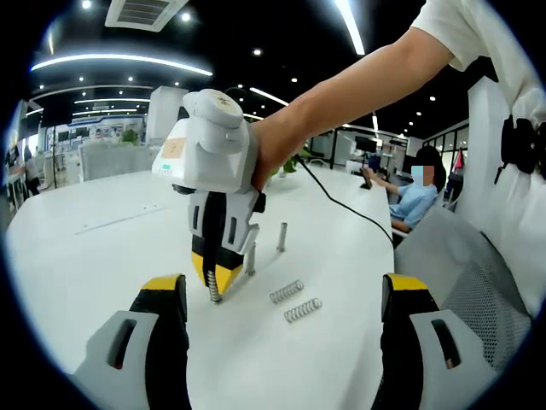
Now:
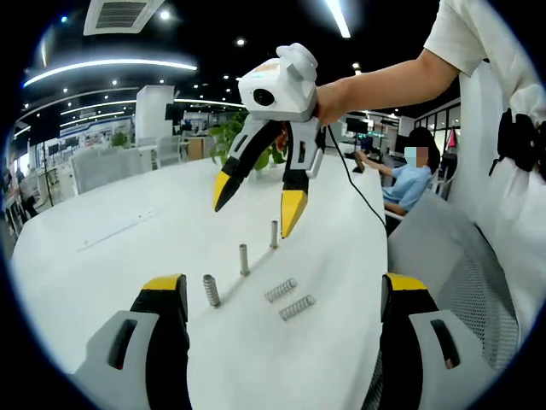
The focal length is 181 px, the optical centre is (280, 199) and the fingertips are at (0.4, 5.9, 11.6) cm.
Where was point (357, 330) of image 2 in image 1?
[360, 332]
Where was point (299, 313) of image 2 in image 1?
[305, 315]
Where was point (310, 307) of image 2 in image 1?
[317, 310]
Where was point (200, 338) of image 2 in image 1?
[198, 334]
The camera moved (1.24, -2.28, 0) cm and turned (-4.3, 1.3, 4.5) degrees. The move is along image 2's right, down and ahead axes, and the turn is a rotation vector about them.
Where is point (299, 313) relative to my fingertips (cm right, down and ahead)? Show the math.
Match in image 1: (305, 315)
Lens distortion: significant, but it mostly cancels in the depth
Without the rotation = (305, 315) rotated by (4.3, -1.3, -4.5) degrees = (308, 294)
Disparity in y = 294 - 313 = -19 px
Pixels from centre = 294 - 199 = 95 px
Depth = (focal length * move down - pixels from centre * move ahead) / disparity = (181 * (-2.28) - 95 * 0) / (-19) = (-412.68 - 0) / (-19) = -412.68 / (-19) = 21.7 cm
Right of the camera ≈ 2.8 cm
Down from the camera ≈ 16.0 cm
Offset = (right, down, depth) - fingertips = (2.8, 16.0, 21.7) - (0.4, 5.9, 11.6) = (2.4, 10.1, 10.1) cm
Is that point where the fingertips would close? no
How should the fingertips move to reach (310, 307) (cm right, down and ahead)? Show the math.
Match in image 1: (317, 310)
Lens distortion: significant, but it mostly cancels in the depth
Without the rotation = (317, 310) rotated by (4.3, -1.3, -4.5) degrees = (319, 289)
Disparity in y = 289 - 307 = -18 px
Pixels from centre = 289 - 199 = 90 px
Depth = (focal length * move down - pixels from centre * move ahead) / disparity = (181 * (-2.28) - 90 * 0) / (-18) = (-412.68 - 0) / (-18) = -412.68 / (-18) = 22.9 cm
Right of the camera ≈ 4.5 cm
Down from the camera ≈ 15.8 cm
Offset = (right, down, depth) - fingertips = (4.5, 15.8, 22.9) - (0.4, 5.9, 11.6) = (4.1, 9.9, 11.3) cm
Is that point where the fingertips would close? no
